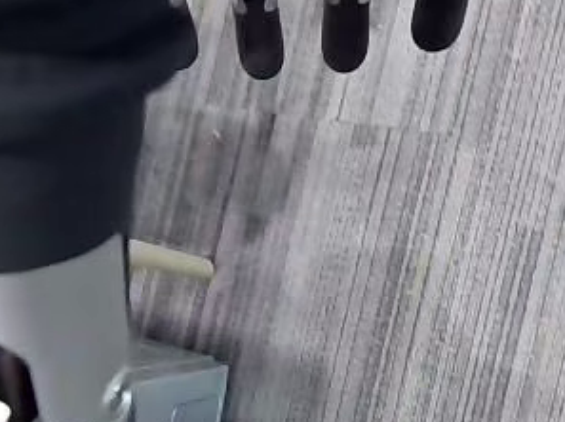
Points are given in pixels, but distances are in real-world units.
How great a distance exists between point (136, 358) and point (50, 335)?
1.749 feet

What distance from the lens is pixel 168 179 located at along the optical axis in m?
0.725

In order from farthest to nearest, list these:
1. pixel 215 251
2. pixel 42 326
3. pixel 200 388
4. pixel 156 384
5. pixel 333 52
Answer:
1. pixel 215 251
2. pixel 200 388
3. pixel 156 384
4. pixel 333 52
5. pixel 42 326

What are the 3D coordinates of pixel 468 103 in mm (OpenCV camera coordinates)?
(185, -105, 617)

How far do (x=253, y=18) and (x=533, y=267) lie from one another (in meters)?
0.469

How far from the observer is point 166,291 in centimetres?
69.0

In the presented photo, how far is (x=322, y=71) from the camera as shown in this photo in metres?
0.684

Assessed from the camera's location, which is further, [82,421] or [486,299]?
[486,299]

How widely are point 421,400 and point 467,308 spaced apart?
9.8 cm

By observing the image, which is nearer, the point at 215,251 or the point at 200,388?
the point at 200,388

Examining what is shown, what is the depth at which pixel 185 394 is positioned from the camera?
53.3 centimetres

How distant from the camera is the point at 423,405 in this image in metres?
0.564

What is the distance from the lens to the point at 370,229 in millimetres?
621

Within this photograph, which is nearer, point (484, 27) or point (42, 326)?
point (42, 326)

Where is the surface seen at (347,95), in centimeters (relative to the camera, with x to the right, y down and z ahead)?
(6.9, -12.3, 66.5)

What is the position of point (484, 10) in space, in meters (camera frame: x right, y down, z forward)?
(0.202, -0.200, 0.634)

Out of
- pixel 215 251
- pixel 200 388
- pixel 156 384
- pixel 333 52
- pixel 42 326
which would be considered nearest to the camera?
pixel 42 326

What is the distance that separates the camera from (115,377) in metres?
0.076

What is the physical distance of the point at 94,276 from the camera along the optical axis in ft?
0.215

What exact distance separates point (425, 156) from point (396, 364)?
21.0cm

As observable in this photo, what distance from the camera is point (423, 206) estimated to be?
1.995 ft

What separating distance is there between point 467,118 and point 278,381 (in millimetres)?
328

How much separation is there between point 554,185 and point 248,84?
348mm
